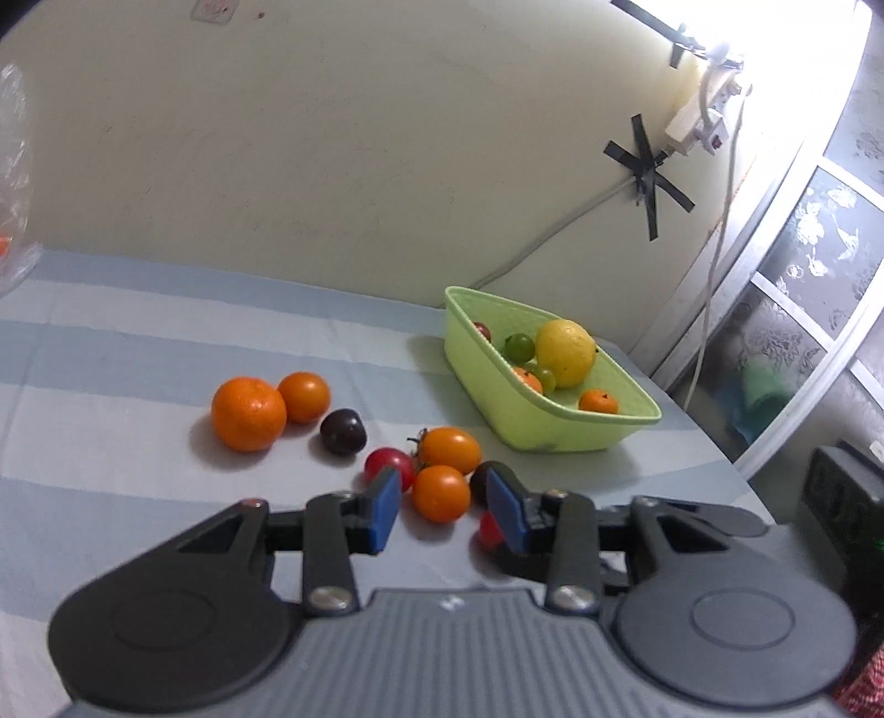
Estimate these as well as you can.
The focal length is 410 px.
lens-to-green fruit at 520,345 distance (cm): 40
which farther the large yellow citrus vs the green plastic basket: large yellow citrus
the large yellow citrus real width (cm): 6
